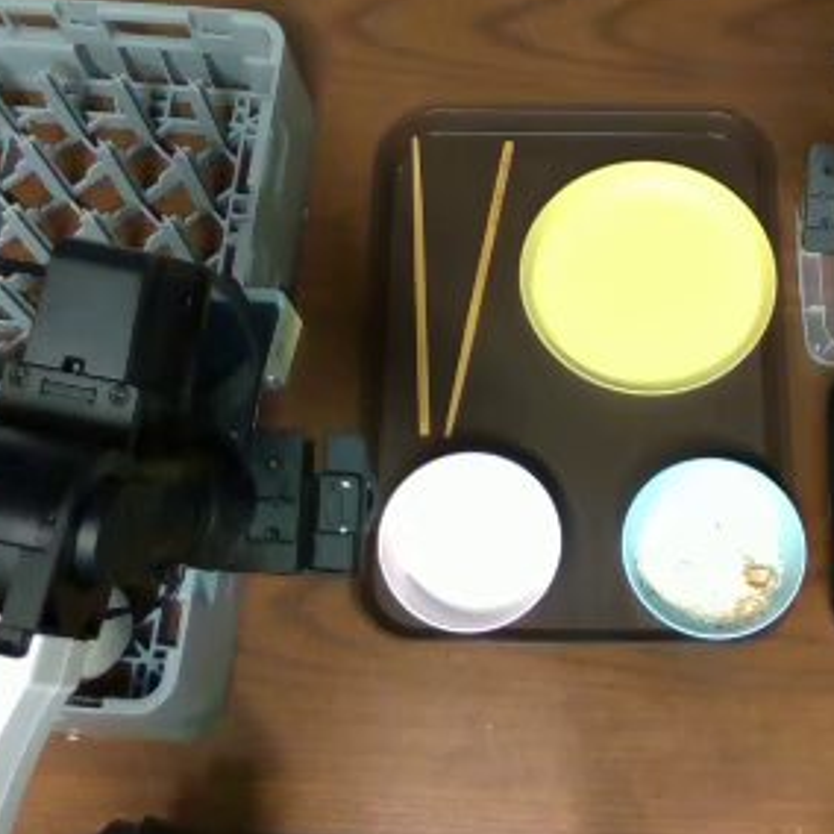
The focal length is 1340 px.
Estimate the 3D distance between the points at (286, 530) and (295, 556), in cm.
1.2
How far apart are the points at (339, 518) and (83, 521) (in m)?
0.18
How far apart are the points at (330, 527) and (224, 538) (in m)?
0.05
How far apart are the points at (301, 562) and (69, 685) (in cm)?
15.7
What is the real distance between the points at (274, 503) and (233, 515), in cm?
2.1
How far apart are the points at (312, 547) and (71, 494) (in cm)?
19.4
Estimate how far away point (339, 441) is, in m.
0.61
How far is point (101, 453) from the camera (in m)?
0.43
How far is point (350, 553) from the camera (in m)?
0.60
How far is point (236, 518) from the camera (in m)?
0.57
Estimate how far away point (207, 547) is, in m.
0.56
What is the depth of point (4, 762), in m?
0.41
